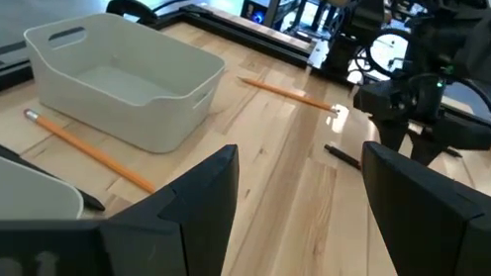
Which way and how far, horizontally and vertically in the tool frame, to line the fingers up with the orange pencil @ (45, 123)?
Left 25.2 centimetres; down 8.3 centimetres.
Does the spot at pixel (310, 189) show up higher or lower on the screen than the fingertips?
Lower.
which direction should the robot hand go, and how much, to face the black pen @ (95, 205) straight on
Left 16.1 centimetres; down 12.3 centimetres.
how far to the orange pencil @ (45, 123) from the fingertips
34.1 centimetres.
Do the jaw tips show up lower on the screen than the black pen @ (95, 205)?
No.
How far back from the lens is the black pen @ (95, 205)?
27.6 centimetres.
